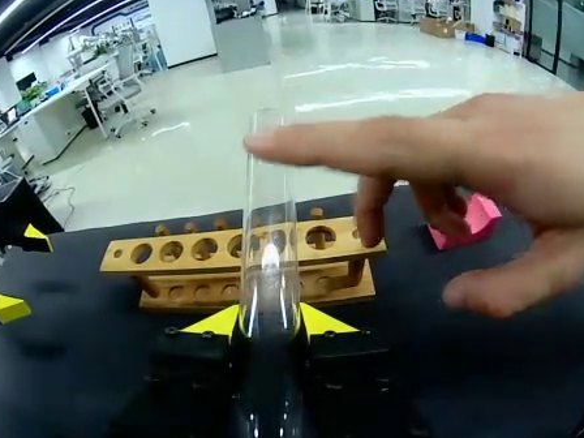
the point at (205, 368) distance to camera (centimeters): 7
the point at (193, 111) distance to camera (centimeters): 255
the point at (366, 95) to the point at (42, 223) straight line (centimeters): 290
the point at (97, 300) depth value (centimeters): 27
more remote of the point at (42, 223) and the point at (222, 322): point at (42, 223)
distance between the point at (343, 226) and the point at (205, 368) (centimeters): 15
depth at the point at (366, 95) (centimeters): 235
